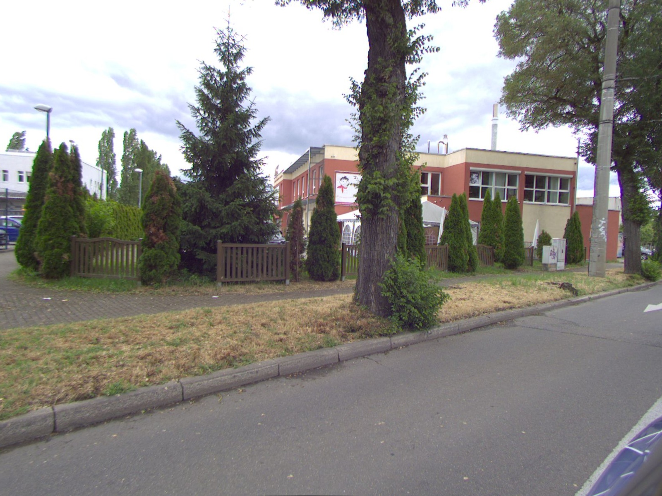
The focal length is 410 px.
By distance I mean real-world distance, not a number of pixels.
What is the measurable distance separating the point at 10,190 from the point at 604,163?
24.2m

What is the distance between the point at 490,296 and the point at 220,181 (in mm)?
7870

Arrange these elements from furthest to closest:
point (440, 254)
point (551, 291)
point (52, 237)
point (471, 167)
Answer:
point (471, 167) → point (440, 254) → point (551, 291) → point (52, 237)

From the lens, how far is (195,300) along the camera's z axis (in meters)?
8.23

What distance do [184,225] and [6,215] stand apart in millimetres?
11947

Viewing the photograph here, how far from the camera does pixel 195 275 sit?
10763 millimetres

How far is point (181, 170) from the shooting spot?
12294 millimetres

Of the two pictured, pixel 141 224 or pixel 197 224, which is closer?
pixel 141 224

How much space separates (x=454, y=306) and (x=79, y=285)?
323 inches

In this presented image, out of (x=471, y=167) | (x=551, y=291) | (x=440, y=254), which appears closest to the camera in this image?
(x=551, y=291)

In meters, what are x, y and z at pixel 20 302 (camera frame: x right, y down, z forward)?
(-5.65, 0.96, 7.17)

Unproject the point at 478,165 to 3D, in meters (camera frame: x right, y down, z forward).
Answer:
(9.43, -5.12, 26.97)

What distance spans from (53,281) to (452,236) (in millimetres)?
13354

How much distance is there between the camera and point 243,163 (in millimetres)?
11813

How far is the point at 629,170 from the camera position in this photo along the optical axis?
18578mm

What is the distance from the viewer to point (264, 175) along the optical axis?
1313 centimetres

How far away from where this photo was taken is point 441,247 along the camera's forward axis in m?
16.8

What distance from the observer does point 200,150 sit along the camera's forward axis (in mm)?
11338

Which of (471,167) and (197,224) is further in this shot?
(471,167)

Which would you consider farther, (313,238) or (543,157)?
(543,157)

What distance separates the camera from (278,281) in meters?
10.9

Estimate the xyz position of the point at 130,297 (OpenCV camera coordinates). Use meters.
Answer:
(-4.07, 0.96, 8.14)

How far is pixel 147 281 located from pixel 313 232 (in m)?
4.68
